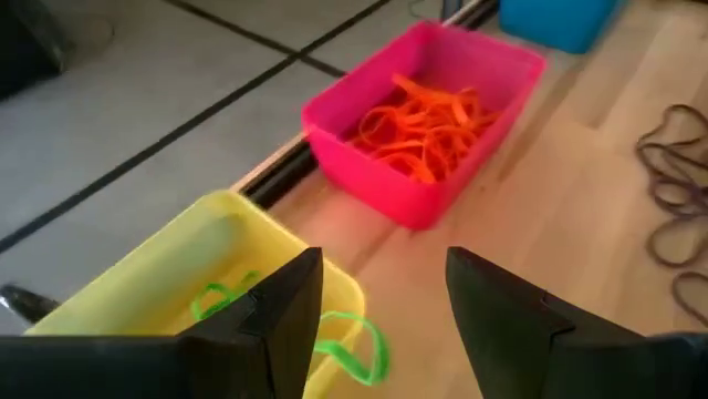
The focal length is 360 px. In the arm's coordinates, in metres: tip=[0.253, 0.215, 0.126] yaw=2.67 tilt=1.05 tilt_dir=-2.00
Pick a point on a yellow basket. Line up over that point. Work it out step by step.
Yellow basket: pixel (222, 242)
Spot straight below the gripper: (393, 381)
Gap right in the picture: about -0.111 m
Gap up in the picture: about 0.081 m
Picture right, in the arm's axes = (cos(yaw), sin(yaw)) = (cos(2.67), sin(2.67)) = (-0.891, 0.454)
Picture up, in the arm's axes = (-sin(yaw), cos(yaw)) = (-0.454, -0.891)
Move = gap right * picture right + gap up * picture up = -0.111 * (-0.891, 0.454) + 0.081 * (-0.454, -0.891) = (0.062, -0.123) m
Target = tip + move = (0.253, 0.215) + (0.062, -0.123) = (0.315, 0.092) m
Distance to move = sqrt(0.062^2 + (-0.123)^2) = 0.138 m
Lined up before moving (within 0.02 m)? 0.138 >= 0.02, so no
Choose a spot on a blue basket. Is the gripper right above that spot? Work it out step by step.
Blue basket: pixel (564, 23)
Spot straight below the gripper: (393, 381)
Gap right in the picture: about 0.215 m
Gap up in the picture: about 0.350 m
Picture right, in the arm's axes = (cos(yaw), sin(yaw)) = (cos(2.67), sin(2.67)) = (-0.891, 0.454)
Picture up, in the arm's axes = (-sin(yaw), cos(yaw)) = (-0.454, -0.891)
Move = gap right * picture right + gap up * picture up = 0.215 * (-0.891, 0.454) + 0.350 * (-0.454, -0.891) = (-0.350, -0.214) m
Target = tip + move = (0.253, 0.215) + (-0.350, -0.214) = (-0.097, 0.001) m
Distance to move = sqrt((-0.350)^2 + (-0.214)^2) = 0.410 m
Lined up (within 0.02 m)? 0.410 >= 0.02, so no
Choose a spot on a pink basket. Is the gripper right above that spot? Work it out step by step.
Pink basket: pixel (450, 59)
Spot straight below the gripper: (393, 381)
Gap right in the picture: about 0.076 m
Gap up in the picture: about 0.279 m
Picture right, in the arm's axes = (cos(yaw), sin(yaw)) = (cos(2.67), sin(2.67)) = (-0.891, 0.454)
Picture up, in the arm's axes = (-sin(yaw), cos(yaw)) = (-0.454, -0.891)
Move = gap right * picture right + gap up * picture up = 0.076 * (-0.891, 0.454) + 0.279 * (-0.454, -0.891) = (-0.194, -0.214) m
Target = tip + move = (0.253, 0.215) + (-0.194, -0.214) = (0.059, 0.001) m
Distance to move = sqrt((-0.194)^2 + (-0.214)^2) = 0.289 m
Lined up (within 0.02 m)? 0.289 >= 0.02, so no
